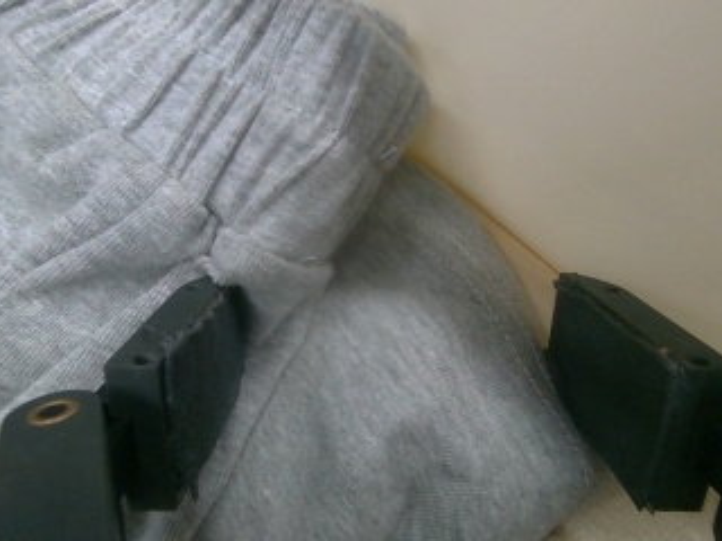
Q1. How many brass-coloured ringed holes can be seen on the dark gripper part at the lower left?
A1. Just one.

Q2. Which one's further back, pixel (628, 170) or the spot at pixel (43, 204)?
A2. Pixel (628, 170)

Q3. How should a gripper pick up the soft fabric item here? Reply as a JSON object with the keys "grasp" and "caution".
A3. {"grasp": "Pinch a thick fold of the cloth, such as the gathered band, and close the jaws firmly", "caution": "Lift slowly, as the loose fabric can sag or catch on things nearby"}

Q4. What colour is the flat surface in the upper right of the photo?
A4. It is a pale cream or beige colour.

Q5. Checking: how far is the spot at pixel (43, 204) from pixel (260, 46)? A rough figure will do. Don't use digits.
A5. Five centimetres

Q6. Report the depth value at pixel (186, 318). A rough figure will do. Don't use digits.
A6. Seven centimetres

